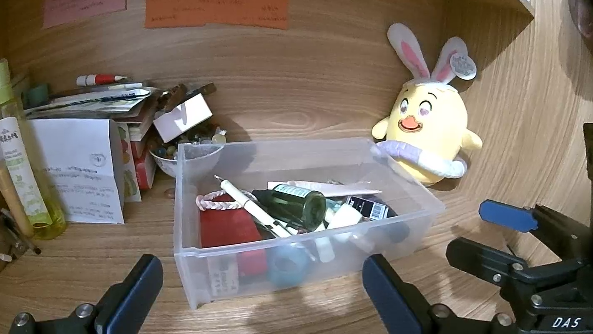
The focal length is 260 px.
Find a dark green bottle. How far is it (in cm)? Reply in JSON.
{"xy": [299, 206], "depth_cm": 24.7}
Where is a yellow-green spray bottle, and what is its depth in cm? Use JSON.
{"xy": [44, 212], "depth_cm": 21.5}
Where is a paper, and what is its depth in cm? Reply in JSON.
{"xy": [192, 5], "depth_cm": 28.2}
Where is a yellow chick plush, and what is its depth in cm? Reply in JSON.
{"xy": [426, 131], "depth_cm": 32.1}
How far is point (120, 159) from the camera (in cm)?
26.5
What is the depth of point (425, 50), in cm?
37.1
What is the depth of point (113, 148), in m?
0.228
